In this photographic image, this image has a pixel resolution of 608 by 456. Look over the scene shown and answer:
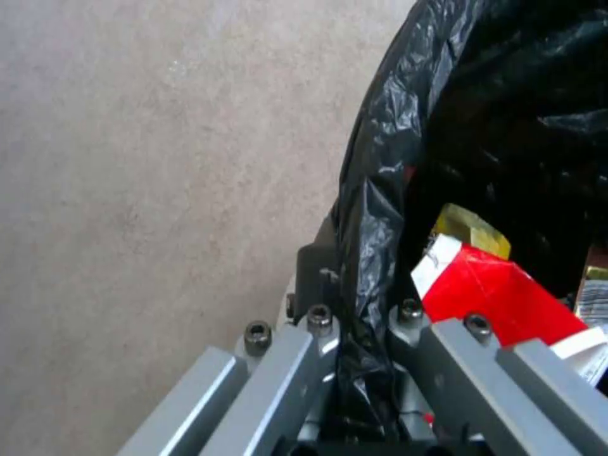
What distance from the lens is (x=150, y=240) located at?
0.338m

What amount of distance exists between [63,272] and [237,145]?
0.719 feet

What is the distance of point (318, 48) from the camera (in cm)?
51.3

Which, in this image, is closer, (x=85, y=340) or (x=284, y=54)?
(x=85, y=340)

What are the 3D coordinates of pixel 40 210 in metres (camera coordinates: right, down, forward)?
(-0.288, -0.017, 0.333)

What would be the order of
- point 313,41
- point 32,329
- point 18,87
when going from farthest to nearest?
point 313,41 > point 18,87 > point 32,329

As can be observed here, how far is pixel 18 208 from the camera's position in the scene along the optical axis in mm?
330

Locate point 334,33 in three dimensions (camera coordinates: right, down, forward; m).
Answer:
(0.053, -0.258, 0.536)

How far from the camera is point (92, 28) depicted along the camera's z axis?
0.454 metres

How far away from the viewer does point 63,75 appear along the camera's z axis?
41.2cm

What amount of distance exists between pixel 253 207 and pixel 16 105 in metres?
0.315

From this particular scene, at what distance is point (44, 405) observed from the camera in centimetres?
31.0

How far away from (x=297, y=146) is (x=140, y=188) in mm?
198

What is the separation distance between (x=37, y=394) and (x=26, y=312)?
0.208ft

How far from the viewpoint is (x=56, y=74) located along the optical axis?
41.1 centimetres

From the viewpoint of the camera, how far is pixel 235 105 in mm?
432

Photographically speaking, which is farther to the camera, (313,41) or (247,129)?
(313,41)
